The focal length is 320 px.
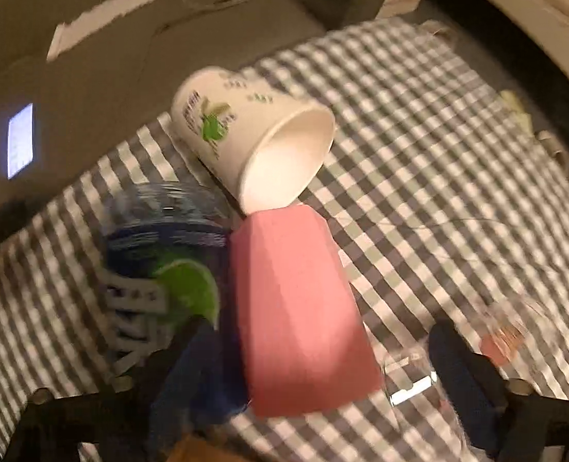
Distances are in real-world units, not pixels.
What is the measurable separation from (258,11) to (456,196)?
57.2 centimetres

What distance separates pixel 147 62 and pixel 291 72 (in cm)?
42.9

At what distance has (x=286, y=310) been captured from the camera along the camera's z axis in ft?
0.433

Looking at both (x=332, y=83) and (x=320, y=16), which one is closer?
(x=332, y=83)

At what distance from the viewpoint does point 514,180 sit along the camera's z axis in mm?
212

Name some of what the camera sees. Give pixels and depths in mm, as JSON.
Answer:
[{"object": "checked desk", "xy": [450, 157], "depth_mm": 216}]

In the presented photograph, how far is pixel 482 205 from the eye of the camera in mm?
206

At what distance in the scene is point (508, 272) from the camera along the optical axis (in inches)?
7.57

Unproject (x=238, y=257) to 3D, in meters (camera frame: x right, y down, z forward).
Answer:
(-0.022, 0.012, 0.149)

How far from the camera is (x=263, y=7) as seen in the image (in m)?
0.543

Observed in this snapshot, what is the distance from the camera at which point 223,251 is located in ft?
0.480

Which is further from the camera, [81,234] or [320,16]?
[320,16]

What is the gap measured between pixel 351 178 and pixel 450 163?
8.2cm

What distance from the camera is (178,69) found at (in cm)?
49.8

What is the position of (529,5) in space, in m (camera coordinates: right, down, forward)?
(0.776, -0.766, 0.608)

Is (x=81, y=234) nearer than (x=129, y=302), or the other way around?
(x=129, y=302)

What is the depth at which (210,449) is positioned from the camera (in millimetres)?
125

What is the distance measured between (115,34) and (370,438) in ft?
2.612
